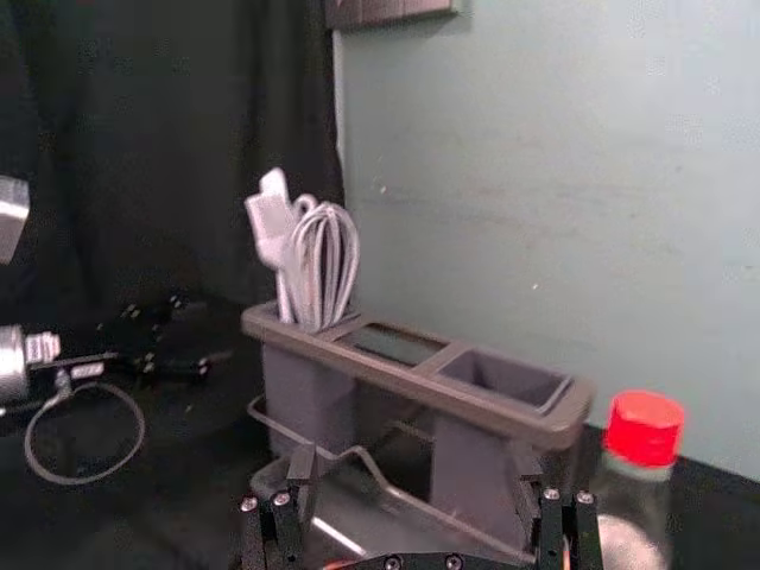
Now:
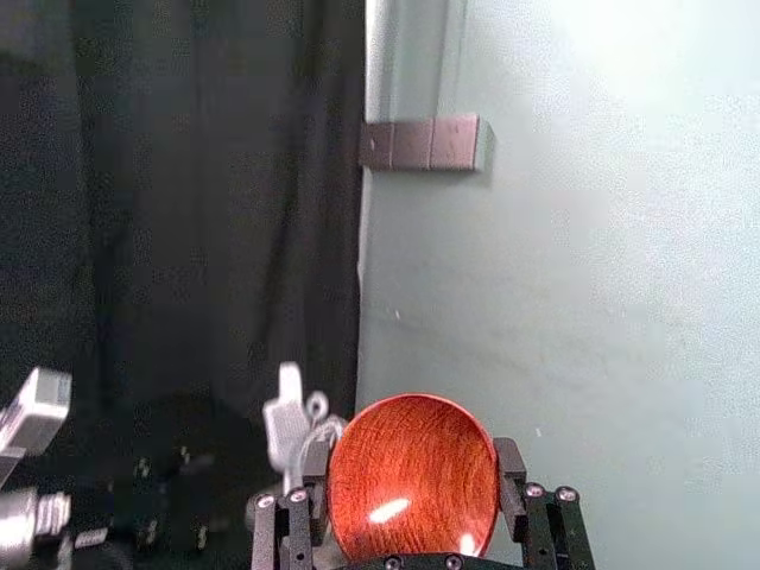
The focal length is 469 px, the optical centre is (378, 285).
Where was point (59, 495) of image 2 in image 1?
[47, 334]
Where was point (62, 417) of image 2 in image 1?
[22, 218]
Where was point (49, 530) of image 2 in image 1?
[41, 360]
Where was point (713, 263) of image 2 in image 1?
[712, 77]
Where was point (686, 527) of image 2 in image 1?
[680, 355]
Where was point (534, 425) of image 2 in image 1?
[530, 281]
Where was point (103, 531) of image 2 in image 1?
[99, 364]
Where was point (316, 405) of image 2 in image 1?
[304, 207]
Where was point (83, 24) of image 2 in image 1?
out of view
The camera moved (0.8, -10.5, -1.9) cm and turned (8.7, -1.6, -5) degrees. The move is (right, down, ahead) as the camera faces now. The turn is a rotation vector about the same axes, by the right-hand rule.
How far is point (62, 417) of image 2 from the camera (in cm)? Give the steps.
Match in image 1: (22, 218)
Lens distortion: small
Corrected for the turn = (22, 218) rotated by (-8.7, 1.6, 5) degrees = (51, 261)
Shift in y = 261 - 417 = -156 px
Pixels from centre = 261 - 285 = -24 px
Depth = (focal length · move down - pixels from centre · move ahead) / shift = (469 · (-10.5) - (-24) · (-1.9)) / (-156) = (-4924.5 - 45.6) / (-156) = -4970.1 / (-156) = 31.9 cm
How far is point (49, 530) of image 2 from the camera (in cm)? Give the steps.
Match in image 1: (41, 360)
Lens distortion: small
Corrected for the turn = (41, 360) rotated by (-8.7, 1.6, 5) degrees = (42, 403)
Shift in y = 403 - 530 = -127 px
Pixels from centre = 403 - 285 = 118 px
Depth = (focal length · move down - pixels from centre · move ahead) / shift = (469 · (-10.5) - 118 · (-1.9)) / (-127) = (-4924.5 - (-224.2)) / (-127) = -4700.3 / (-127) = 37.0 cm
